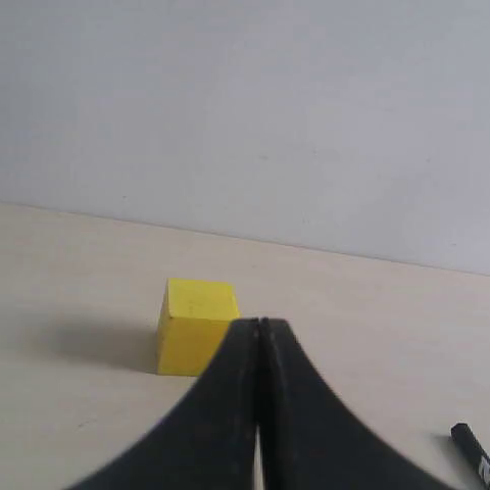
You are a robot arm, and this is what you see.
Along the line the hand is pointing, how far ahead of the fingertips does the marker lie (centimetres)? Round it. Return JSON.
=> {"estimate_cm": 21}
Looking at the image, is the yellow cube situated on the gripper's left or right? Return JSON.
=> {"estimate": "left"}
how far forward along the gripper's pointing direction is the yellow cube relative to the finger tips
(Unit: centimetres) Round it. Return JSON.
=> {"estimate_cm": 27}
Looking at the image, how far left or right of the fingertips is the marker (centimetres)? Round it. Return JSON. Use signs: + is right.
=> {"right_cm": 18}
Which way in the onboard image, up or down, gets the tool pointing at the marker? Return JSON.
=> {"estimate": "down"}
